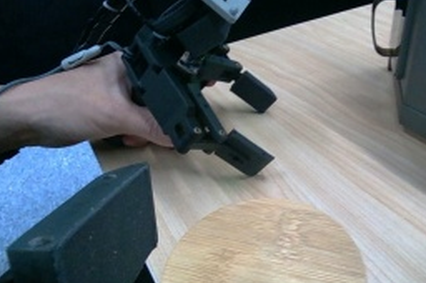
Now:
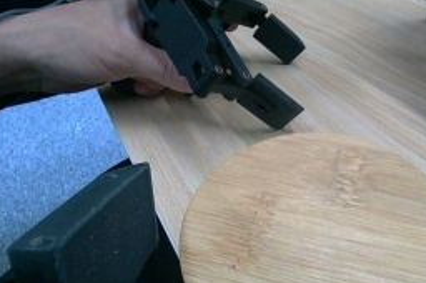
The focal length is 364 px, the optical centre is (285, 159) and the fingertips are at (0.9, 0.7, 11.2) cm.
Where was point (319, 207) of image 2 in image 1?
[264, 260]
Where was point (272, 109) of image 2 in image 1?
[245, 159]
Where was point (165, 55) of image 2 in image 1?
[150, 115]
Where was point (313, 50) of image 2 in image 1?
[285, 99]
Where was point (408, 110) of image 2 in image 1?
[367, 156]
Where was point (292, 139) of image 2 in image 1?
[248, 204]
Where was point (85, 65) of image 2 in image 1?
[80, 126]
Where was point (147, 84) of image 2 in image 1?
[134, 137]
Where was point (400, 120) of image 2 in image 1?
[359, 165]
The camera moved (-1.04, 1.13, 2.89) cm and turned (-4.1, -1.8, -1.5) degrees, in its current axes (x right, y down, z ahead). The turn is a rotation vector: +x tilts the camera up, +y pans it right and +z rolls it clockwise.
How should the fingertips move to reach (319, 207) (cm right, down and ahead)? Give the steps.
Match in image 1: (264, 260)
Lens distortion: small
Without the rotation = (264, 260) rotated by (4.1, 1.8, 1.5) degrees = (273, 232)
Parallax in x = 273 - 319 = -46 px
Pixels from centre = 273 - 285 = -12 px
Depth = (focal length × move right - pixels from centre × move ahead) / parallax = (364 × (-1.04) - (-12) × 2.89) / (-46) = (-378.56 - (-34.68)) / (-46) = -343.88 / (-46) = 7.5 cm
Right of the camera = (x - centre x) × depth / focal length = (319 - 285) × 7.5 / 364 = 0.7 cm
Down from the camera = (y - centre y) × depth / focal length = (207 - 159) × 7.5 / 364 = 1.0 cm
From the fingertips = (right, down, depth) - fingertips = (0.7, 1.0, 7.5) - (0.9, 0.7, 11.2) = (-0.2, 0.3, -3.7) cm
Would the fingertips close on that exact spot? maybe
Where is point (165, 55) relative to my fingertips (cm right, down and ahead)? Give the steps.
Match in image 1: (150, 115)
Lens distortion: small
Without the rotation = (150, 115) rotated by (4.1, 1.8, 1.5) degrees = (163, 86)
Parallax in y = 86 - 55 = 31 px
Pixels from centre = 86 - 159 = -73 px
Depth = (focal length × move down - pixels from centre × move ahead) / parallax = (364 × 1.13 - (-73) × 2.89) / 31 = (411.32 - (-210.97)) / 31 = 622.29 / 31 = 20.1 cm
Right of the camera = (x - centre x) × depth / focal length = (165 - 285) × 20.1 / 364 = -6.6 cm
Down from the camera = (y - centre y) × depth / focal length = (55 - 159) × 20.1 / 364 = -5.7 cm
From the fingertips = (right, down, depth) - fingertips = (-6.6, -5.7, 20.1) - (0.9, 0.7, 11.2) = (-7.5, -6.4, 8.9) cm
Would the fingertips close on that exact spot? no
